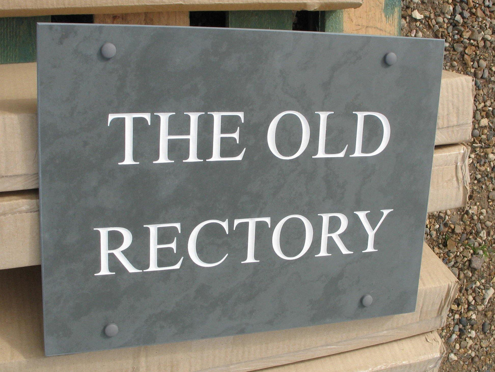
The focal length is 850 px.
<question>Say the depth of the wooden plank at 146,18. Give it in metres. No need to be exact. Use a full sentence.</question>
<answer>Measured from the camera, the wooden plank at 146,18 is 0.92m away.</answer>
<question>how far away is the edge of slate sign from the camera in this shot
Give it in metres. No need to be exact. Use a full sentence.</question>
<answer>Looking through the camera, the edge of slate sign is about 0.87m away.</answer>
<question>depth check: the engraved letter at 129,133 vs the cardboard packaging at 454,109, which is farther
Use a full sentence.</question>
<answer>Between the engraved letter at 129,133 and the cardboard packaging at 454,109, the object deeper in the scene is the cardboard packaging.</answer>
<question>Quick check: width of the engraved letter at 129,133? Give it in metres. No need to be exact. Use a full sentence.</question>
<answer>A gripper closing on the engraved letter at 129,133 needs an opening of about 0.04m.</answer>
<question>From the camera, how far is the green painted wood at 261,19? Give it in metres. No need to be exact. Use a full sentence.</question>
<answer>The green painted wood at 261,19 sits 0.96m from the camera.</answer>
<question>I'm wondering whether the edge of slate sign is less wide than 0.55m. Yes or no?</question>
<answer>Yes</answer>
